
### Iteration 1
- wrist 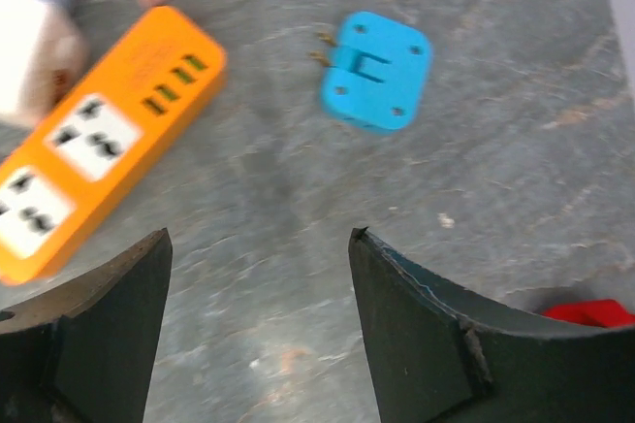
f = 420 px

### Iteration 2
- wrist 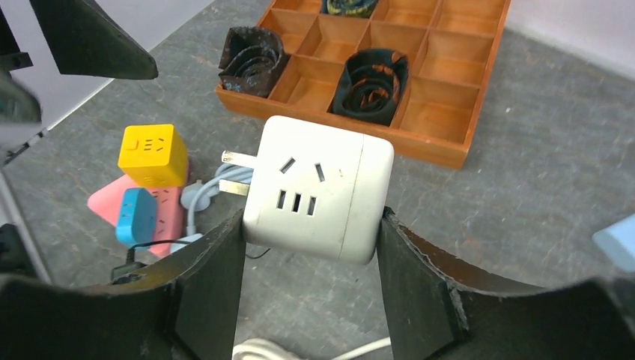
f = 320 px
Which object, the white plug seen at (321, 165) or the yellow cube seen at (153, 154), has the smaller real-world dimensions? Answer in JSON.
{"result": "white plug"}
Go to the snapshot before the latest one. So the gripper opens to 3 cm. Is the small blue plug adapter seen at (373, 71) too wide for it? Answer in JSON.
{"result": true}
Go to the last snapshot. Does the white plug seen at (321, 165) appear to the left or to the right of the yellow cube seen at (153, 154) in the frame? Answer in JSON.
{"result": "right"}
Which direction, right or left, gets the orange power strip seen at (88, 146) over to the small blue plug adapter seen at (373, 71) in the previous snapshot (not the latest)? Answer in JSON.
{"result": "right"}
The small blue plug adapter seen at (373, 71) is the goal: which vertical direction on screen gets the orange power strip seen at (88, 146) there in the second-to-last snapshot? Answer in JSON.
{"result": "up"}
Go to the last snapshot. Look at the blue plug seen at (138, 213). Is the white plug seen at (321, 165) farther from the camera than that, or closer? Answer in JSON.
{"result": "closer"}
